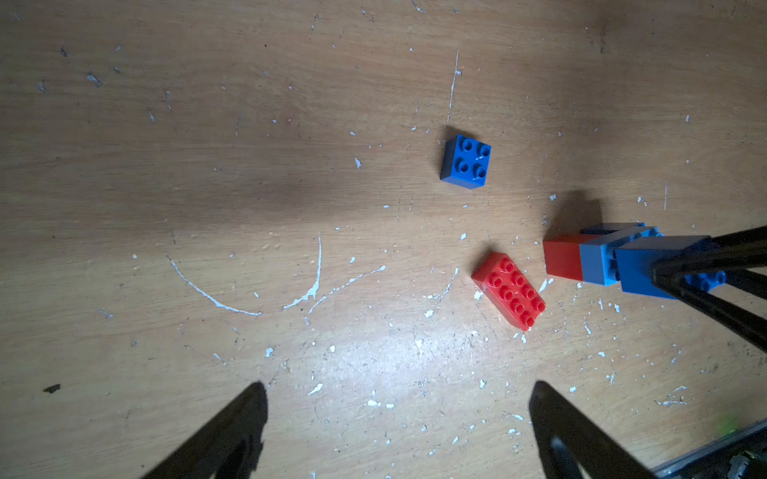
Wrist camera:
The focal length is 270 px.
| object length the red block at (499, 278) | 6.6 centimetres |
| the red block at (499, 278) grasp width | 3.5 centimetres |
| the dark blue square lego brick at (467, 153) breadth | 3.7 centimetres |
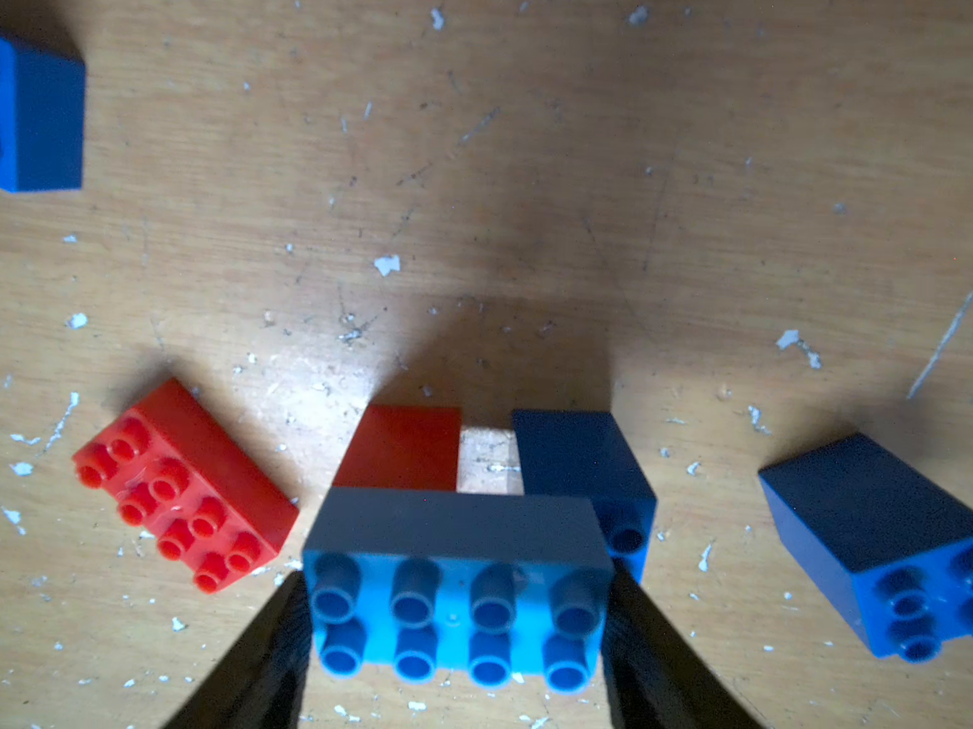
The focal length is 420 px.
| object length the red-orange square brick at (188, 487) | 6.0 centimetres |
